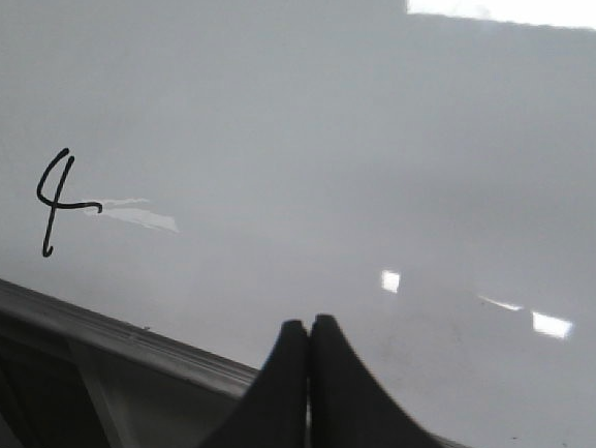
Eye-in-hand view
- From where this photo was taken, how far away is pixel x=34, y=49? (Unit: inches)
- Approximately 13.3 inches.
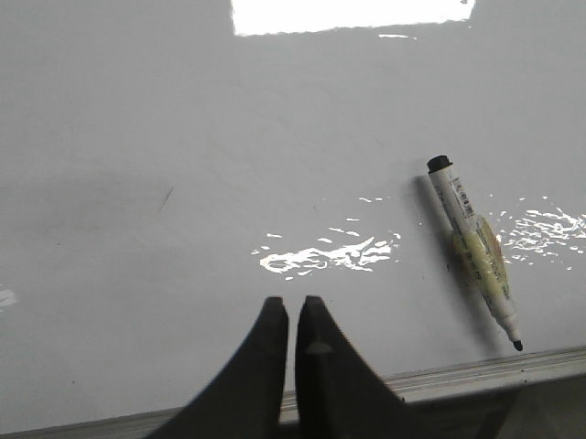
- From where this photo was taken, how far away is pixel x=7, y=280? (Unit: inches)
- Approximately 10.1 inches.
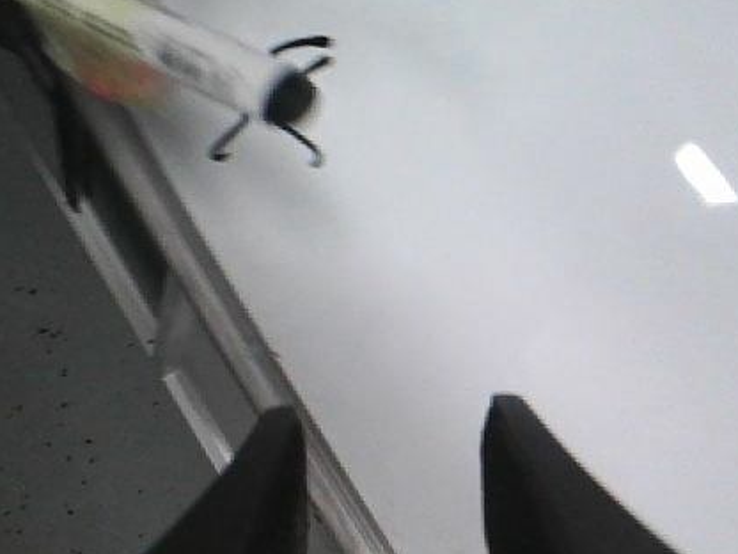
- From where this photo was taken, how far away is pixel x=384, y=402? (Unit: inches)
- Approximately 13.1 inches.
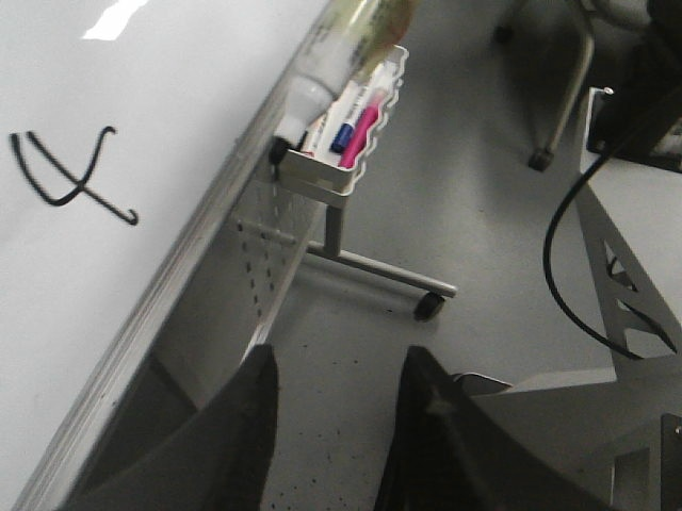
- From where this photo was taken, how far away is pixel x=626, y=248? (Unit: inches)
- Approximately 18.3 inches.
